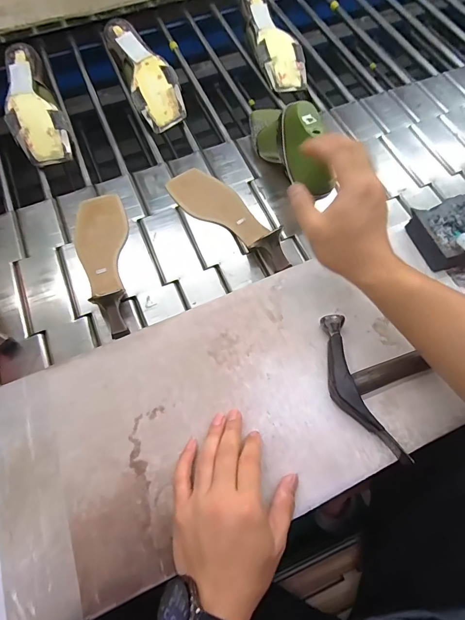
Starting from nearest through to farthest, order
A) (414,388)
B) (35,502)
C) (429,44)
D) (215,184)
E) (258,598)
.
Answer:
(258,598)
(35,502)
(414,388)
(215,184)
(429,44)

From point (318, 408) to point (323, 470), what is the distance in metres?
0.063

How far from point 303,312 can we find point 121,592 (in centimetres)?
34.0

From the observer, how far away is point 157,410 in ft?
1.314

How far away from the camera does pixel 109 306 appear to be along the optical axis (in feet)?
1.518

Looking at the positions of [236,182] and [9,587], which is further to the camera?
[236,182]

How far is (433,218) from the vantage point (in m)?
0.465

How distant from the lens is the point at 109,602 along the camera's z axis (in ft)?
1.091

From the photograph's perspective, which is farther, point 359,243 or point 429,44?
point 429,44

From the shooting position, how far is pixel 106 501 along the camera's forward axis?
36.4cm

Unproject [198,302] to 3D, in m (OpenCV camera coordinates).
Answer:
(-0.048, -0.011, 0.512)

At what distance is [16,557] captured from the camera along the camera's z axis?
0.343 m

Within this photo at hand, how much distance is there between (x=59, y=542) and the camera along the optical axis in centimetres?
34.8

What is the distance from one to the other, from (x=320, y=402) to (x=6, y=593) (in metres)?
0.352

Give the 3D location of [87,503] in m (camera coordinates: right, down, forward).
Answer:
(-0.145, 0.194, 0.363)

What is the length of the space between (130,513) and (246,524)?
126 millimetres

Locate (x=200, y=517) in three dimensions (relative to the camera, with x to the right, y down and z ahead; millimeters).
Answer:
(-28, 184, 321)

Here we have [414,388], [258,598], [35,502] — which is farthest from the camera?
[414,388]

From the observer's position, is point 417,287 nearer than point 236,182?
Yes

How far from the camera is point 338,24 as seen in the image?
0.786 m

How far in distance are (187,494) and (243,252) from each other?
1.115 ft

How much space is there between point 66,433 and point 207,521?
7.08 inches

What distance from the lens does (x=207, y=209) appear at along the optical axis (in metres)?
0.573
